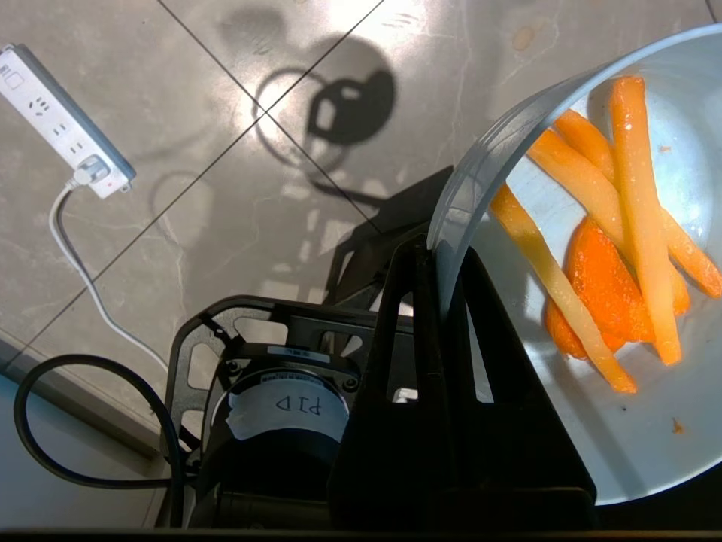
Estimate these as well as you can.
I need to know which of the scraps at (x=614, y=233) and the white power strip at (x=56, y=121) is farther from the camera. Reply in plain English. Answer: It would be the white power strip.
Can you tell how far pixel (x=304, y=32) is from the camera? Reply in plain English. Answer: That's 69.4 centimeters.
How far do you reckon pixel (x=667, y=199) is from pixel (x=304, y=32)? Reply in plain English. Answer: I'd say 65.9 centimeters.
Where along the depth axis is pixel (x=301, y=231), counting from the camera? Reply in plain English. Answer: Roughly 83.2 centimeters.
Is pixel (x=622, y=483) or is pixel (x=327, y=194) the farther one from the camera? Reply in plain English. Answer: Pixel (x=327, y=194) is more distant.
How far does pixel (x=58, y=148) lie from the point of view of this shot? Reply in plain English. Answer: Close to 71.8 centimeters.
Compute the depth of pixel (x=28, y=121) in camera coordinates. Reply in plain English. Answer: About 72.9 centimeters from the camera.
